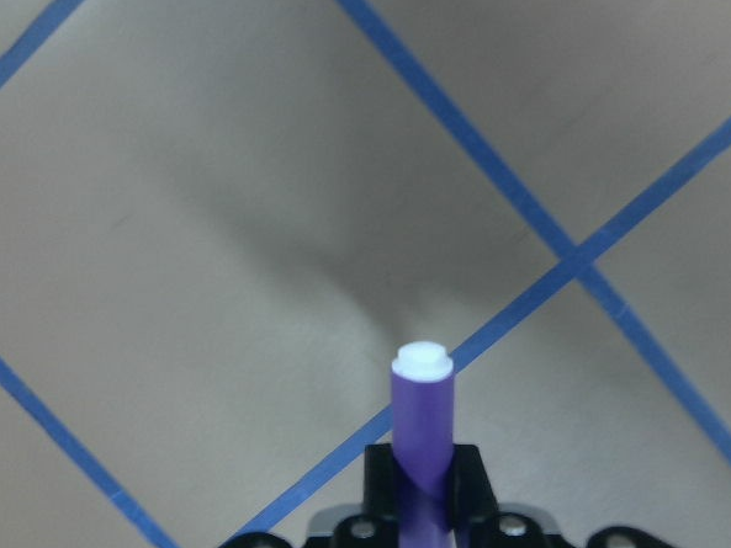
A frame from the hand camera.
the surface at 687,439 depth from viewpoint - 26.7 centimeters
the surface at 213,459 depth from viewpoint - 28.2 centimeters
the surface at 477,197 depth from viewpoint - 25.9 centimeters
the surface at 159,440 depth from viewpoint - 28.2 centimeters
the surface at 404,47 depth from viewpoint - 25.2 centimeters
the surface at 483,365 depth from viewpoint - 26.8 centimeters
